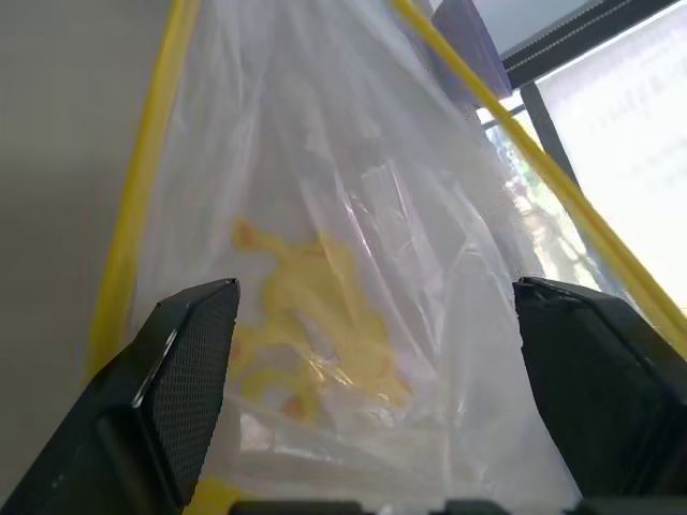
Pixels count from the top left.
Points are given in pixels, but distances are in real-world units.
how far away is pixel <599, 382> from pixel <542, 293>
No need to be exact.
1 in
Distance of pixel <610, 322> from camera < 1 in? True or false?
False
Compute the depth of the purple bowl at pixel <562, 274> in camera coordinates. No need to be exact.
Not visible
Do you have the bag in sight? True or false?
True
